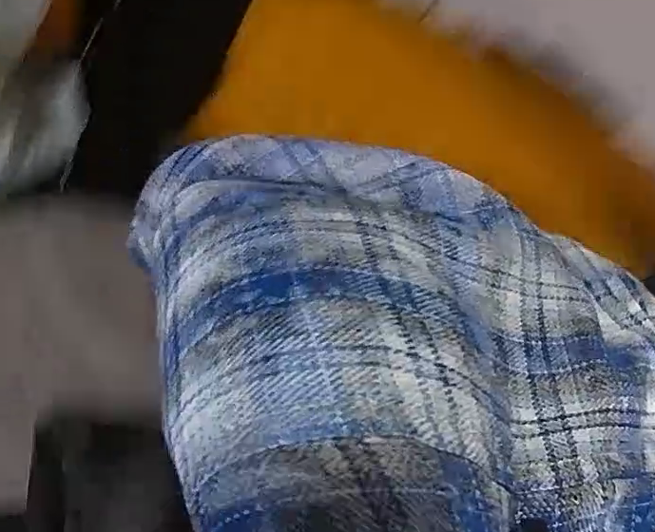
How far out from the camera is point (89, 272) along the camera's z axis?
0.434m

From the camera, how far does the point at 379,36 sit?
566 mm

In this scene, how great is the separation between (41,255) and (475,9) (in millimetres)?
596

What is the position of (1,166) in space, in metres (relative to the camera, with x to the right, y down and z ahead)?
(-0.282, -0.098, 0.448)

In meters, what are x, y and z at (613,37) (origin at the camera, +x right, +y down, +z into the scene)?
(0.315, -0.281, 0.587)

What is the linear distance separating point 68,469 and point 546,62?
0.650 m

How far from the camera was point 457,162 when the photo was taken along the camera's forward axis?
490mm

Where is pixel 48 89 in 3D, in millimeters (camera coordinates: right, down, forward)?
(-277, -185, 519)

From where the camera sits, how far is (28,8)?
0.453 m

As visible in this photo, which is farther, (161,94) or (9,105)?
(161,94)

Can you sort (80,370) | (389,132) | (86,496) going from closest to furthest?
(86,496)
(80,370)
(389,132)

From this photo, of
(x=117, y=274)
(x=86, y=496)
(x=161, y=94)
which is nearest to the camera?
(x=86, y=496)

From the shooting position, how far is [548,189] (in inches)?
18.48

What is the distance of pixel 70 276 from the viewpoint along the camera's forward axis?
1.381 ft

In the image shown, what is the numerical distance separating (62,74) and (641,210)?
23.24 inches

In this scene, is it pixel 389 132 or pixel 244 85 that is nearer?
pixel 389 132

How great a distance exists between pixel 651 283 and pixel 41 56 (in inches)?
24.00

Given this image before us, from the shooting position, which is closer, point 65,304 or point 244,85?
point 65,304

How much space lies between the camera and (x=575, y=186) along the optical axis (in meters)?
0.492

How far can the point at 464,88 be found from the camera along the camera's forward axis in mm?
524

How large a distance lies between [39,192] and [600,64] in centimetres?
59.8

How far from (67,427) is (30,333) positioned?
0.679ft

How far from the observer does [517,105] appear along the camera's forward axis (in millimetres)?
551
